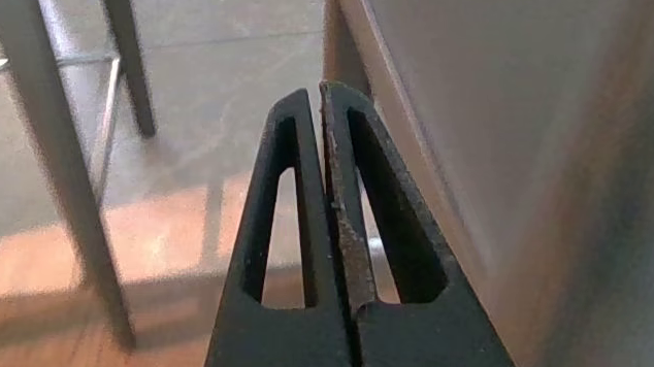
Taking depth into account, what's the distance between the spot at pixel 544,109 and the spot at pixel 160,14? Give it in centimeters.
approx. 127.7 cm
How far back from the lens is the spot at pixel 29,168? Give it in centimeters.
approx. 109.1 cm
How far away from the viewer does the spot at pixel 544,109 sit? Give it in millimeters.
approx. 313 mm
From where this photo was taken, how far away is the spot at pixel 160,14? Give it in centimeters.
approx. 144.6 cm
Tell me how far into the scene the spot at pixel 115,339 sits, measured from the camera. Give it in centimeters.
approx. 84.2 cm
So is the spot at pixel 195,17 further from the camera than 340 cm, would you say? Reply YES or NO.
NO
